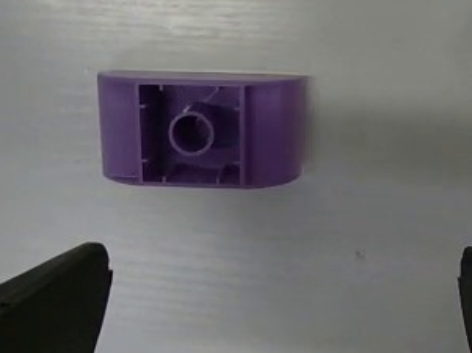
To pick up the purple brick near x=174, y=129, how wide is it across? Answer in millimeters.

32 mm

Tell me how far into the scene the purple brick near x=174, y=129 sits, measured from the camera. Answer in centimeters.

17.4 cm

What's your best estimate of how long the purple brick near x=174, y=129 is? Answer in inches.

2.4 in

